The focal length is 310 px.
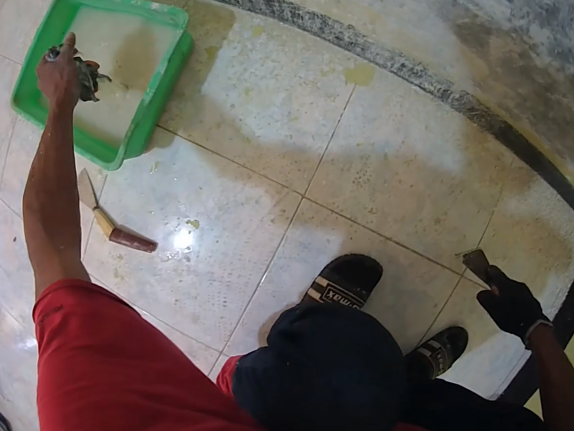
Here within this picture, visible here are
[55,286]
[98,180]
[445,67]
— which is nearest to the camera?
[55,286]

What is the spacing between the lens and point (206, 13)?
517 millimetres

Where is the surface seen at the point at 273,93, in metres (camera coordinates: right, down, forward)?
(-0.023, -0.226, 0.538)

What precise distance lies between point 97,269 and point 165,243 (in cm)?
20.6

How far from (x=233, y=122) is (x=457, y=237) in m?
0.512

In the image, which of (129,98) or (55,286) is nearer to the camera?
(55,286)

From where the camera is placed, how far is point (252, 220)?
583mm

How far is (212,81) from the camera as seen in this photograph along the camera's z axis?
0.536 metres

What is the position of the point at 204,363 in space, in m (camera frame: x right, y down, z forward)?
(-0.187, 0.354, 0.647)

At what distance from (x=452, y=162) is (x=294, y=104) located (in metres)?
0.336

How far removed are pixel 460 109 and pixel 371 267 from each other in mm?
357

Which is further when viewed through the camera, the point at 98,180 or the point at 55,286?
the point at 98,180

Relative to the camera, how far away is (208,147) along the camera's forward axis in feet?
1.834

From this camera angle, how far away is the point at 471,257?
1.660 ft

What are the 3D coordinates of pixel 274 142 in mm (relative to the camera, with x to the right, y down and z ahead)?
(-23, -135, 555)

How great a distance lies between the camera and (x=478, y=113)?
1.581 feet

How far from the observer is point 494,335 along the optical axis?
60.4 cm

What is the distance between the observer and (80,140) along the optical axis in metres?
0.467

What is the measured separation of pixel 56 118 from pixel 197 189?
1.015ft

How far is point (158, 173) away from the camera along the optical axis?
1.877ft

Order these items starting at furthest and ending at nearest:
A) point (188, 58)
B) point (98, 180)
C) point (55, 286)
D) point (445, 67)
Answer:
point (98, 180), point (188, 58), point (445, 67), point (55, 286)

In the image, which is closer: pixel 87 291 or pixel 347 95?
pixel 87 291

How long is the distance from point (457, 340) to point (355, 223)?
372 millimetres
